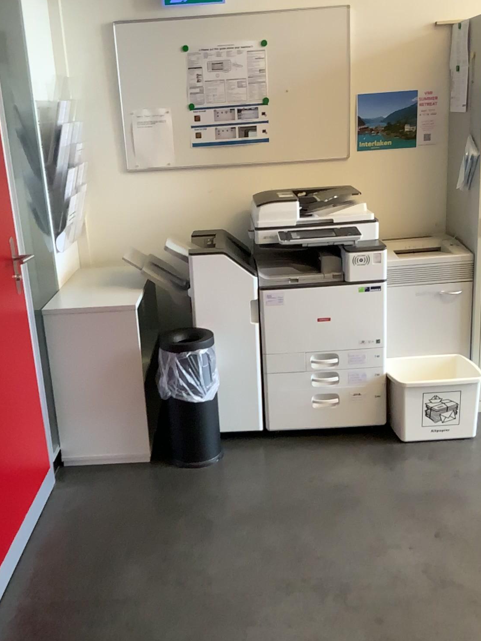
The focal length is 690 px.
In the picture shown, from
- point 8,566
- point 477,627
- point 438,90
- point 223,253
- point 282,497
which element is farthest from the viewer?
point 438,90

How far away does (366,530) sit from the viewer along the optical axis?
2.65 m

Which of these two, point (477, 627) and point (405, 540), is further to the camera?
point (405, 540)

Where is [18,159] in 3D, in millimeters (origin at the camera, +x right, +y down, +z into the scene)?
(-945, -688, 2893)

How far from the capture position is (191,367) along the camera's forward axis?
306 cm

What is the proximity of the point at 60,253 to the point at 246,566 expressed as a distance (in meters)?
2.02

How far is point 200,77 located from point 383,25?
96 centimetres

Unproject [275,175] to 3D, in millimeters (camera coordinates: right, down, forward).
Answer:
(189, -782, 3712)

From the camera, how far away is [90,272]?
3.68m

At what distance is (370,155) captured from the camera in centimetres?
370

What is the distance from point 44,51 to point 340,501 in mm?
2561

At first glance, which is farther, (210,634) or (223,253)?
(223,253)

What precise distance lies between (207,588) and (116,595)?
1.02 ft

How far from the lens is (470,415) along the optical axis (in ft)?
10.9

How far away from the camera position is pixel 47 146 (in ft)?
11.3

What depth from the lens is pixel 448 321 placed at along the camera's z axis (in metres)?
3.49

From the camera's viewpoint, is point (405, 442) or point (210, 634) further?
point (405, 442)

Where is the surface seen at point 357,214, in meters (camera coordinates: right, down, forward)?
(0.55, -0.50, 3.30)

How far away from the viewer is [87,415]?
3.16 meters

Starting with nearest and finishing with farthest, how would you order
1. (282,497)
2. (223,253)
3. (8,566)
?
(8,566), (282,497), (223,253)

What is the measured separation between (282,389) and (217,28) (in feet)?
6.06

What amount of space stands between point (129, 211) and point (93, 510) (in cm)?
166

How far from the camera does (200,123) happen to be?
3621 millimetres
